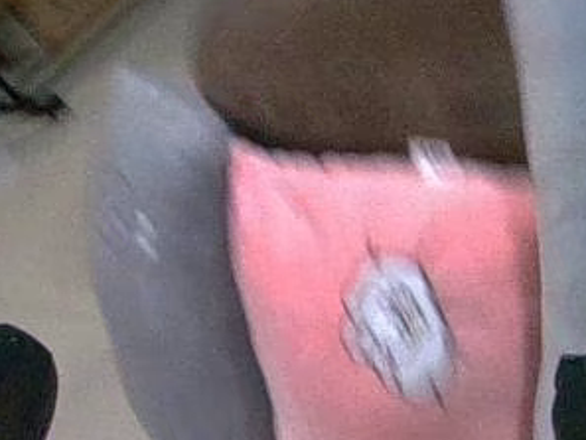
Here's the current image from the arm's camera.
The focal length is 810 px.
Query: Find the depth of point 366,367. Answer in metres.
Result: 0.479
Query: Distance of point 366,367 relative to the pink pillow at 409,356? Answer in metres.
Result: 0.035
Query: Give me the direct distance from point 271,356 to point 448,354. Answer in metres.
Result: 0.162
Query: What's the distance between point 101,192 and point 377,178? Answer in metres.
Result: 0.287
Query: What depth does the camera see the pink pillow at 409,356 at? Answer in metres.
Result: 0.455
